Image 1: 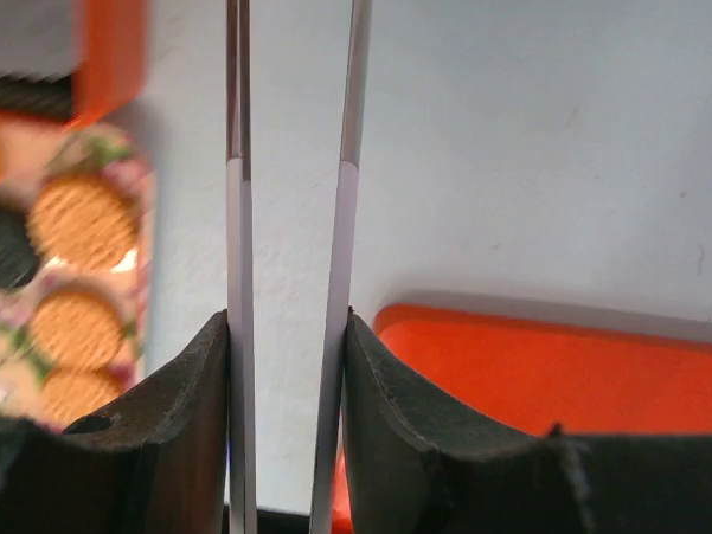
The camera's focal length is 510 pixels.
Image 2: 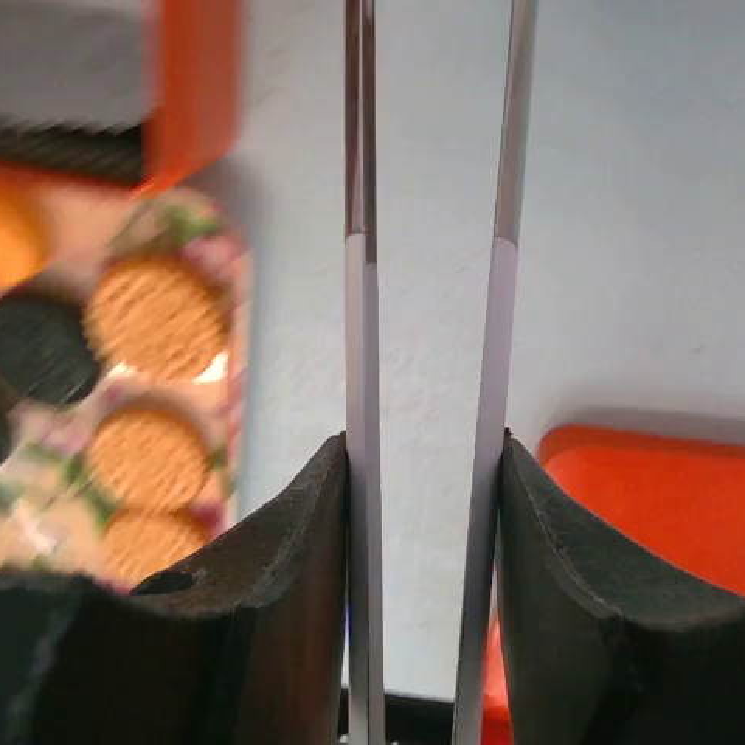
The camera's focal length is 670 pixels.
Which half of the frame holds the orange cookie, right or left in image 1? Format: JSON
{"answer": "left"}
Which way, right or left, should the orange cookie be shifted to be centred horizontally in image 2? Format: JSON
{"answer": "right"}
